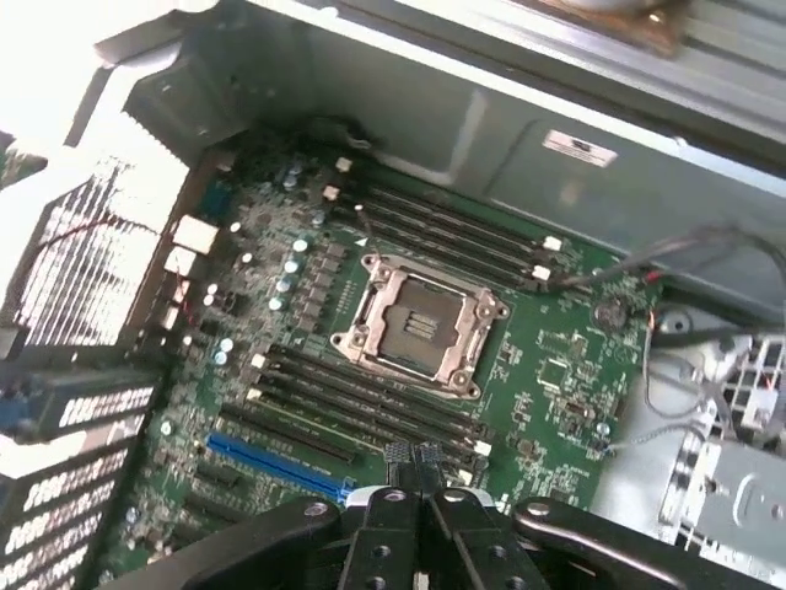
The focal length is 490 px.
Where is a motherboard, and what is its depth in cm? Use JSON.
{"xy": [370, 310], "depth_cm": 31.7}
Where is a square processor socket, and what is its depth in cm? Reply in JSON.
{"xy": [421, 325], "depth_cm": 31.8}
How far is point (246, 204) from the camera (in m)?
0.33
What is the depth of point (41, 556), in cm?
24.6
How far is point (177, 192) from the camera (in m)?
0.29
